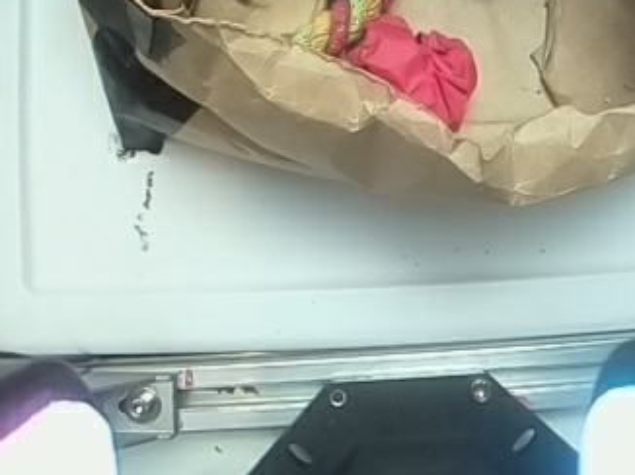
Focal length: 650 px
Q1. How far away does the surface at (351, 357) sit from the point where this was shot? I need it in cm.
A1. around 31.8 centimeters

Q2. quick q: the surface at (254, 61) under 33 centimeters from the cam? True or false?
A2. true

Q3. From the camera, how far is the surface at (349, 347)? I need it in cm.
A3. around 31.7 centimeters

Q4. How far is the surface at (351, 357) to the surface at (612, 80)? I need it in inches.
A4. around 7.0 inches

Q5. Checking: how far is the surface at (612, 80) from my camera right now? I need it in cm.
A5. around 28.5 centimeters

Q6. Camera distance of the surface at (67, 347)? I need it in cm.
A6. around 31.7 centimeters

